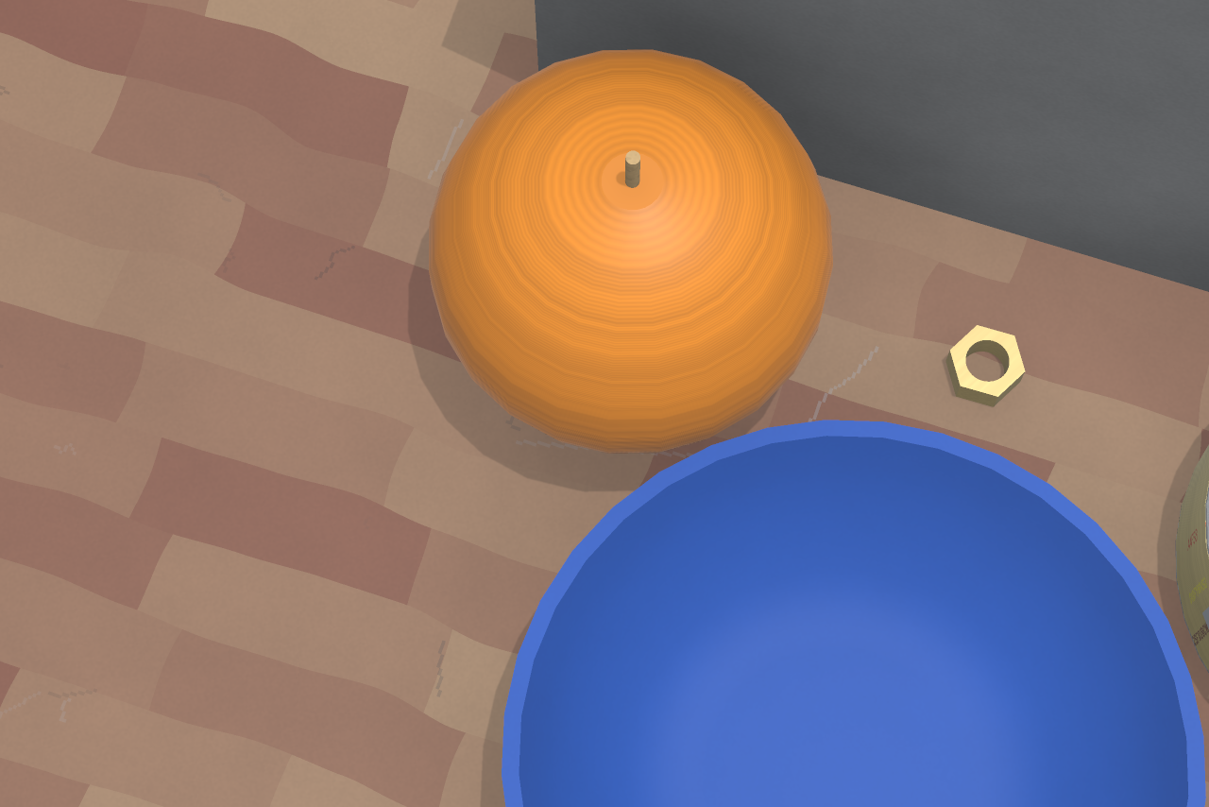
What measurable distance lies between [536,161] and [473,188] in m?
0.013

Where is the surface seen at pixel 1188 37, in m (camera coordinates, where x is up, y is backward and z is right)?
(0.059, -0.424, 0.094)

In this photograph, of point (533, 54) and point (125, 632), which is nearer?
point (125, 632)

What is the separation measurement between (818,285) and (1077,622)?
77 millimetres

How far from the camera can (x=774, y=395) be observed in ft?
1.668

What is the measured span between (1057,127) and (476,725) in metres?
0.152

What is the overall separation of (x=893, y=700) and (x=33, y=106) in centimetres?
20.6

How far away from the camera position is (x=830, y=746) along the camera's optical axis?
0.484m

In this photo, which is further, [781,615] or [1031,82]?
[781,615]

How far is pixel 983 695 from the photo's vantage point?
487mm

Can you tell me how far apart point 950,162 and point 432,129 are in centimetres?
10.4

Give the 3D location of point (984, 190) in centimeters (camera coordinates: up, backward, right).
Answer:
(4.1, -50.4, 7.2)

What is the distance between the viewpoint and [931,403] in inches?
20.00

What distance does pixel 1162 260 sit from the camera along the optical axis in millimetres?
508

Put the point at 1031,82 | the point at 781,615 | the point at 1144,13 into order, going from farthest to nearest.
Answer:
the point at 781,615
the point at 1031,82
the point at 1144,13

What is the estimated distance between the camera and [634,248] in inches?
17.58

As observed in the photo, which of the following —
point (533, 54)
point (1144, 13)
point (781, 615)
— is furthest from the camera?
point (533, 54)

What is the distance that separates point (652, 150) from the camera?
17.75 inches

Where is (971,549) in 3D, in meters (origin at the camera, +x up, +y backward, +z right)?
(-0.027, -0.483, 0.067)

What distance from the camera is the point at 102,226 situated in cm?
51.9

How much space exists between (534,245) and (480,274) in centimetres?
1.2

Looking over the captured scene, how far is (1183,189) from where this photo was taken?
1.563ft
